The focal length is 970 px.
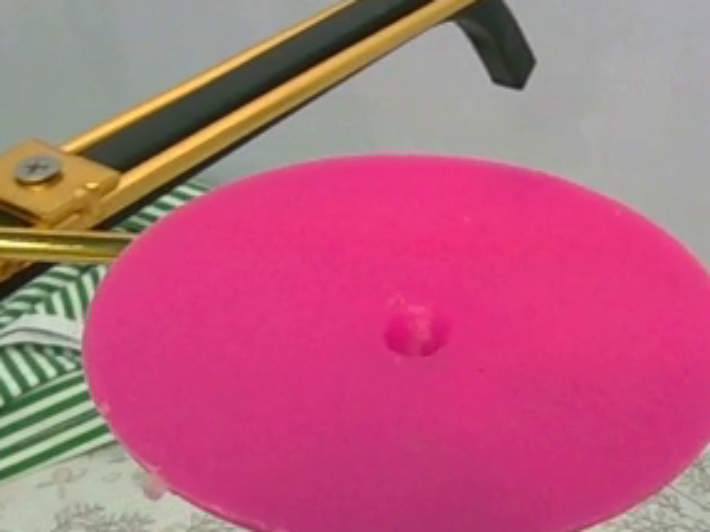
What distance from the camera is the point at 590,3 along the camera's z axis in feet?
1.49

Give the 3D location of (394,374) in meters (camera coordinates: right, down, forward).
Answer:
(0.004, 0.012, 0.107)

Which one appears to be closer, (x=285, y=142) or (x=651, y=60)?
(x=651, y=60)

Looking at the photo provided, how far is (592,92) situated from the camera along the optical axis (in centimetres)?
47.9

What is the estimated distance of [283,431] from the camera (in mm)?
99

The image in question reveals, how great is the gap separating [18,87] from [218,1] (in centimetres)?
16.3

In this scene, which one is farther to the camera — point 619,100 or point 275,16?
point 275,16

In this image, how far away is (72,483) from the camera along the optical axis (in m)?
0.47

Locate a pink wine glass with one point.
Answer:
(409,350)

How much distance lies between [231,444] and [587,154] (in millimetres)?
430

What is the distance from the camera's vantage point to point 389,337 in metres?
0.11

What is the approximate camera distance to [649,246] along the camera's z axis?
0.12 m

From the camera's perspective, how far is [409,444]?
0.10m

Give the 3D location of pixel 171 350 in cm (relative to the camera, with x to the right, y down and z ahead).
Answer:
(-2.0, 0.9, 10.8)

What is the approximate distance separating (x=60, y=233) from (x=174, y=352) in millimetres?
52

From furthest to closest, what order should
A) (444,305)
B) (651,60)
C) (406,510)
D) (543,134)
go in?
(543,134)
(651,60)
(444,305)
(406,510)

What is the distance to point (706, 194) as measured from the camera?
0.49 metres
